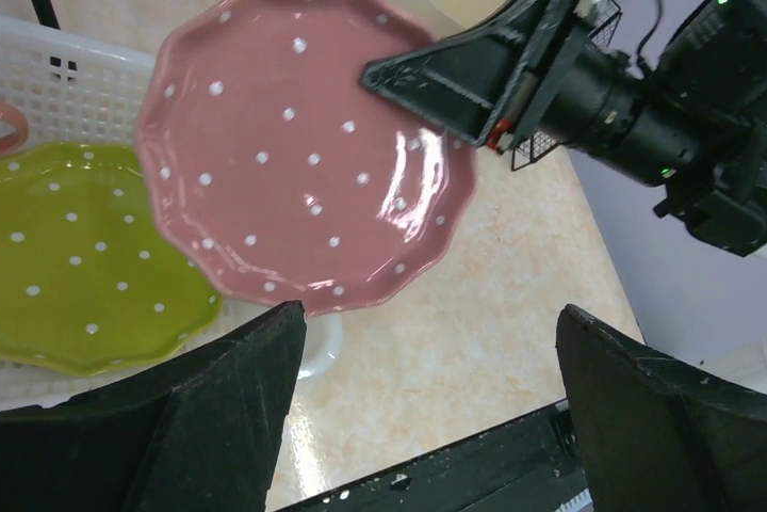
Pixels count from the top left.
Determine the axial distance between the fingertips and the green plate at pixel (74, 256). Give it in cm. Round it. -> 15 cm.
Before grasping the green plate at pixel (74, 256), should you move the gripper right? -> Nope.
